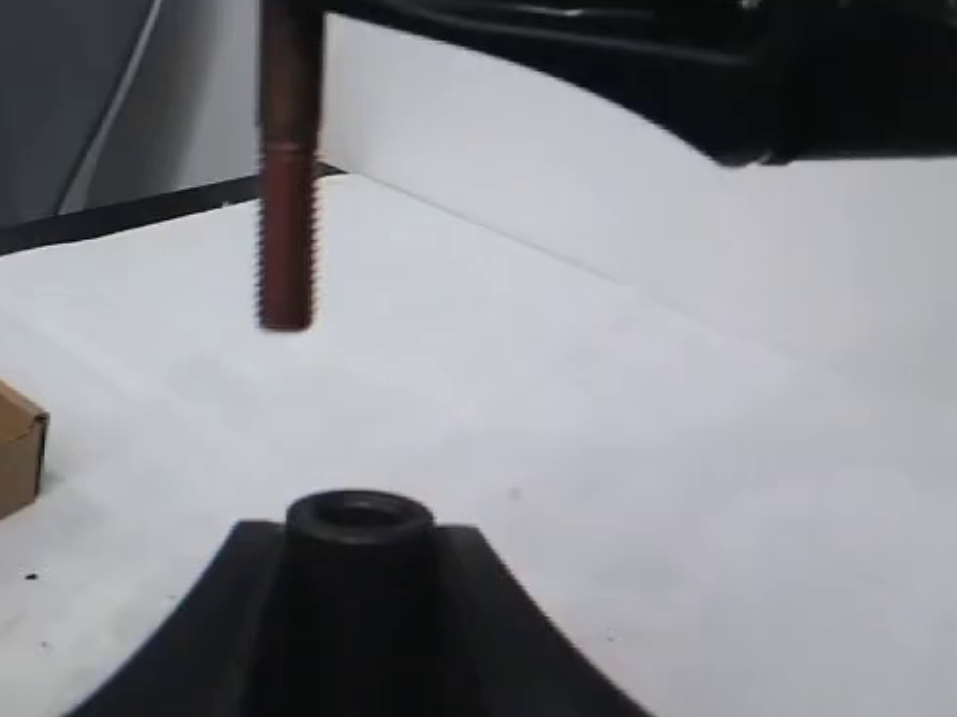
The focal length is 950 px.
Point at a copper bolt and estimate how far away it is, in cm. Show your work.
Location: (290, 58)
Endpoints: (288, 331), (291, 0)
Size in the image = sqrt((291 - 288)**2 + (331 - 0)**2) = 331 px
True size ~ 4.6 cm
Distance from the camera = focal length * true size / size in the image = 950 * 4.6 / 331 = 13.2 cm
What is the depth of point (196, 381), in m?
0.492
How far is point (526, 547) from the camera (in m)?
0.415
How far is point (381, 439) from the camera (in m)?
0.472
